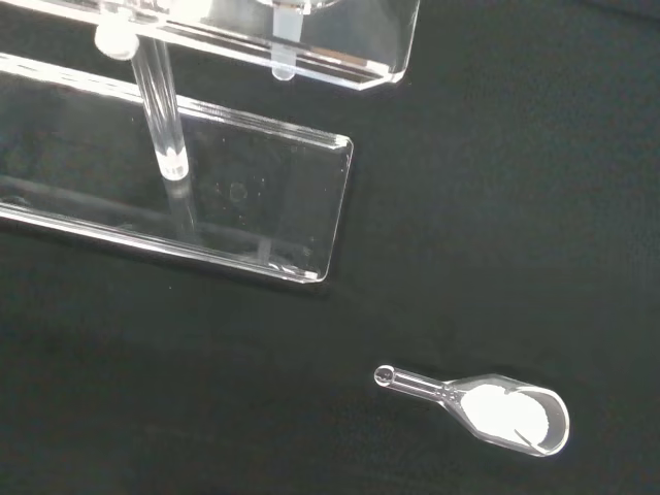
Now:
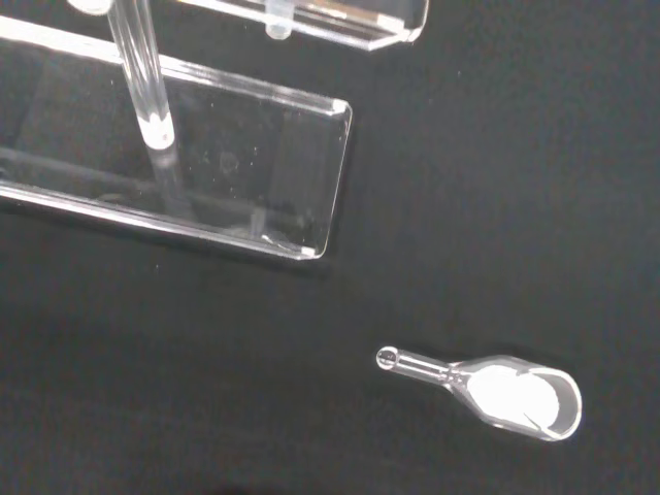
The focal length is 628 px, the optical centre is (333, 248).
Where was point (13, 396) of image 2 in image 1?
[34, 408]
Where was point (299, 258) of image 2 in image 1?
[303, 281]
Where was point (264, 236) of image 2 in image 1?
[270, 261]
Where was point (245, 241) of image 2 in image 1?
[253, 266]
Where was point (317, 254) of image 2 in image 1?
[319, 277]
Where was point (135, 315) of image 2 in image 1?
[149, 333]
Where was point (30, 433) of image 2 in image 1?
[49, 443]
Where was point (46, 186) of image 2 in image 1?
[70, 213]
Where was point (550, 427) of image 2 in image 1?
[540, 443]
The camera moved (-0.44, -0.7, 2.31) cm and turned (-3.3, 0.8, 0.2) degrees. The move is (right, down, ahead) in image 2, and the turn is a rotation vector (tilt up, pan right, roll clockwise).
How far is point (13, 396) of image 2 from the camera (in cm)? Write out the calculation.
In image 1: (34, 408)
Lens distortion: small
Without the rotation = (34, 408) rotated by (3.3, -0.8, -0.2) degrees = (28, 372)
Parallax in y = 372 - 396 = -24 px
Pixels from centre = 372 - 248 = 124 px
Depth = (focal length × move down - pixels from centre × move ahead) / parallax = (628 × (-0.7) - 124 × 2.31) / (-24) = (-439.6 - 286.44) / (-24) = -726.04 / (-24) = 30.3 cm
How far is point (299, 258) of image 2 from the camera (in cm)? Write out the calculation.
In image 1: (303, 281)
Lens distortion: small
Without the rotation = (303, 281) rotated by (3.3, -0.8, -0.2) degrees = (294, 245)
Parallax in y = 245 - 258 = -13 px
Pixels from centre = 245 - 248 = -3 px
Depth = (focal length × move down - pixels from centre × move ahead) / parallax = (628 × (-0.7) - (-3) × 2.31) / (-13) = (-439.6 - (-6.93)) / (-13) = -432.67 / (-13) = 33.3 cm
